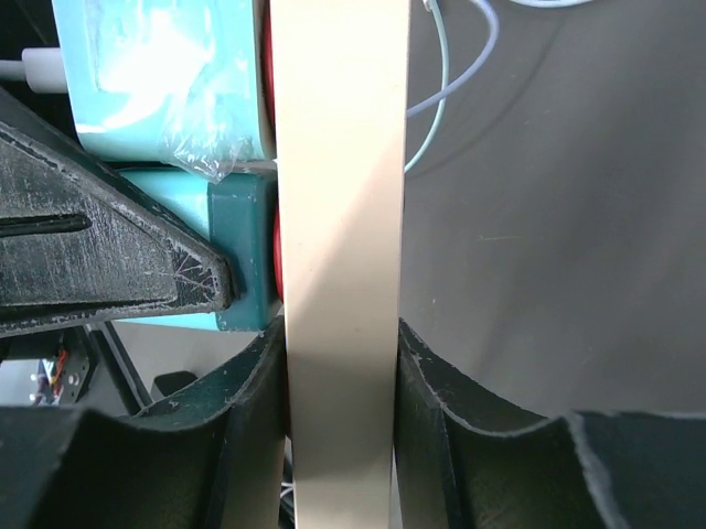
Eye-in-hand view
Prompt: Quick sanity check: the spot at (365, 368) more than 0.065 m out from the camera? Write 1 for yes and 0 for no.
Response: 1

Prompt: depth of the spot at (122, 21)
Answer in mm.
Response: Looks like 89 mm.

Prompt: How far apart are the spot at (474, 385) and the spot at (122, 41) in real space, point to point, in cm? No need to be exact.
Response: Best guess: 10 cm.

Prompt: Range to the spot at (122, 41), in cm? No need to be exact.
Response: It's about 9 cm away.

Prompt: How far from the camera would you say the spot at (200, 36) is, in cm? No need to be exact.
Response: Around 9 cm.

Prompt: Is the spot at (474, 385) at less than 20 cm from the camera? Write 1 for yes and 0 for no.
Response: 1

